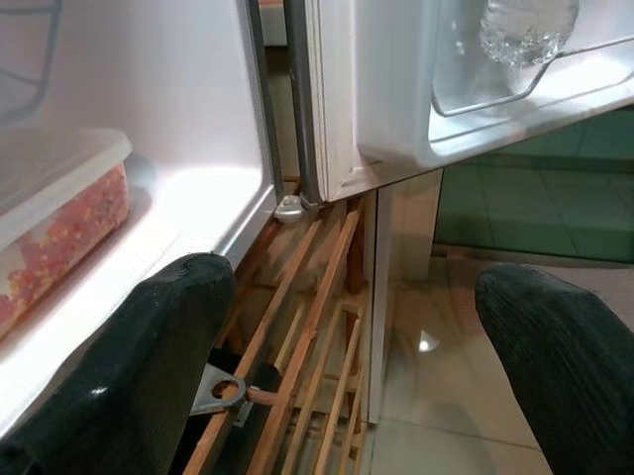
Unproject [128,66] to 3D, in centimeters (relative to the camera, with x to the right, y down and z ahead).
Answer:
(-14.5, -12.9, 30.2)

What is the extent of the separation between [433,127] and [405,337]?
0.845 m

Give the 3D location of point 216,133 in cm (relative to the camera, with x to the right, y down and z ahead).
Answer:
(-8.2, -8.3, 31.7)

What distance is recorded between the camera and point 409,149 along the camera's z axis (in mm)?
280

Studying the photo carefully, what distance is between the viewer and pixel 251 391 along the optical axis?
213 mm

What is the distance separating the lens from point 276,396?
21.1 centimetres

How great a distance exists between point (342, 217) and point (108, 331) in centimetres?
31.7

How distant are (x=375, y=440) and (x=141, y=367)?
898 mm

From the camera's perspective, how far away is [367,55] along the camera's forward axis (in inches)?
10.67

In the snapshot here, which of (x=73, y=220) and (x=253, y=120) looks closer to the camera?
(x=73, y=220)

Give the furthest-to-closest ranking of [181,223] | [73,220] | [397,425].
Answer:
[397,425]
[181,223]
[73,220]

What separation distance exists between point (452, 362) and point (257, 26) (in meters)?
0.917

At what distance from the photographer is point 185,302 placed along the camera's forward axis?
0.239ft

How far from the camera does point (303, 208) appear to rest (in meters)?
0.360

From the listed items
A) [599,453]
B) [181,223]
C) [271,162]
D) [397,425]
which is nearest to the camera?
[599,453]

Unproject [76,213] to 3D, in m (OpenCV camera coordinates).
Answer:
(-0.139, -0.014, 0.227)

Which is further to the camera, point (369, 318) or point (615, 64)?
point (369, 318)

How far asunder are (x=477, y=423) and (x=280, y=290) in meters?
0.786

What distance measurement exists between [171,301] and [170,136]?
0.291 metres

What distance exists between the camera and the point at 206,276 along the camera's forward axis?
8.3 cm

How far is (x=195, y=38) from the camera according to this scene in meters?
0.279

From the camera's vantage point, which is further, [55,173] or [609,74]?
[609,74]

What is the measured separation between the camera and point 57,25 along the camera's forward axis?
295 millimetres
